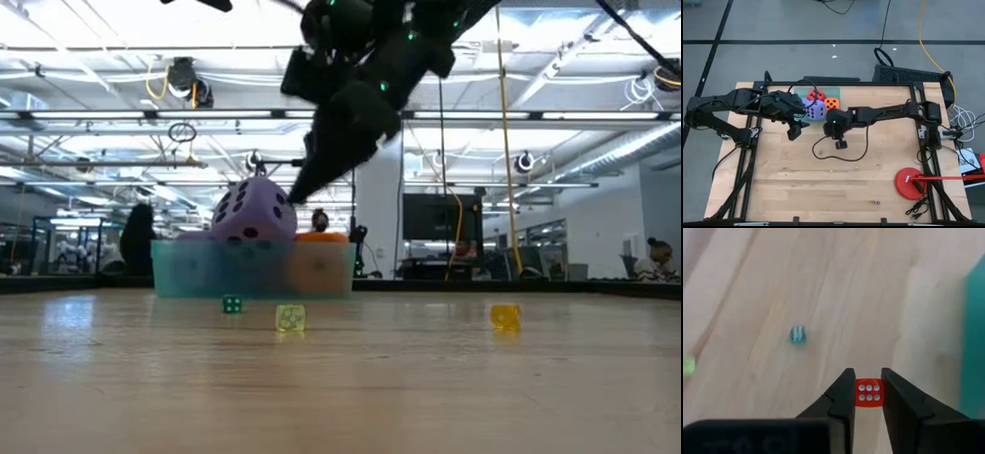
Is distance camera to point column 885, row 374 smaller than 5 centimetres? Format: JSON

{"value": false}

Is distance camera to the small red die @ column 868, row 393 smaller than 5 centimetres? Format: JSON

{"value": false}

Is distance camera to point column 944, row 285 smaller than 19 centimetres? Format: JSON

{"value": false}

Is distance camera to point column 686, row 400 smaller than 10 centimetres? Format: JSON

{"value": false}

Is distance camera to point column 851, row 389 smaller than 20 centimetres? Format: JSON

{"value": true}

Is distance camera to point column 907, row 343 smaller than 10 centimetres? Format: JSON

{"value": false}

